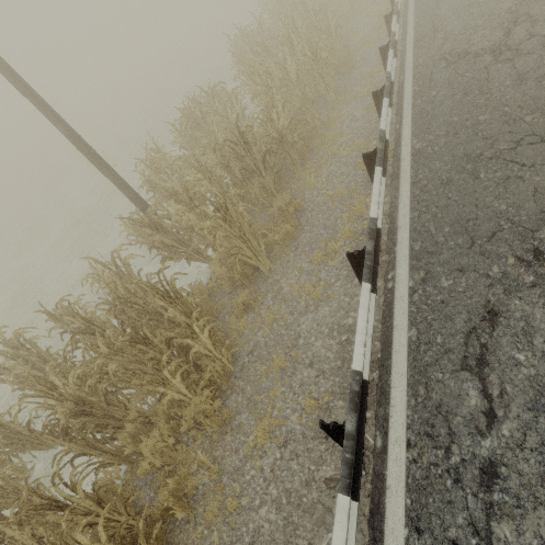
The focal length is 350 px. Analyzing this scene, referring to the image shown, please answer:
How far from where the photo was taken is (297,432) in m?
4.29

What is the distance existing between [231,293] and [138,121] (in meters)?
19.0

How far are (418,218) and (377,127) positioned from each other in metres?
3.23

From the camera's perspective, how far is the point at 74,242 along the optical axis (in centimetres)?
1296

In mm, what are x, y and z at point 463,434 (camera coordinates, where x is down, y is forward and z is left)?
(1463, 3396, -1728)

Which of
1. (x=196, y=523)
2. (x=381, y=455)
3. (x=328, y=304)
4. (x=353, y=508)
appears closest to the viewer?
(x=353, y=508)

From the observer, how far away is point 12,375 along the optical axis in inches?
249

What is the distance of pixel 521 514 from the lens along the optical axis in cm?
291

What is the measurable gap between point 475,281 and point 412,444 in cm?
196

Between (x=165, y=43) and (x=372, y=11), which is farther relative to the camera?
(x=165, y=43)

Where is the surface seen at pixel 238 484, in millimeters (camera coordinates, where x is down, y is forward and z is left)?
(2444, 4240, 408)

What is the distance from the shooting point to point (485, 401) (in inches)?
136

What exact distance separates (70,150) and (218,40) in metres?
14.4

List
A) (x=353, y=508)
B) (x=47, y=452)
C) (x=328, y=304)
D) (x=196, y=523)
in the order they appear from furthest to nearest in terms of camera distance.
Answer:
(x=47, y=452), (x=328, y=304), (x=196, y=523), (x=353, y=508)

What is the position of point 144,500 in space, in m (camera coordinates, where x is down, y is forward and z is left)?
(2.94, 4.68, 1.68)

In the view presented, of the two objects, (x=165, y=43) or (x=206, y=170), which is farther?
(x=165, y=43)

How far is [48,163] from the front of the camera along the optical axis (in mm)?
27708

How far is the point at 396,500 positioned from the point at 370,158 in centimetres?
441

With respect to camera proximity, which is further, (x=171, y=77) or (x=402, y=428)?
(x=171, y=77)

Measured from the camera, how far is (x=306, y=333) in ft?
16.7

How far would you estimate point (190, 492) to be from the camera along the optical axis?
4.37m

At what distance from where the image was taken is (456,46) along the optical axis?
7634 mm
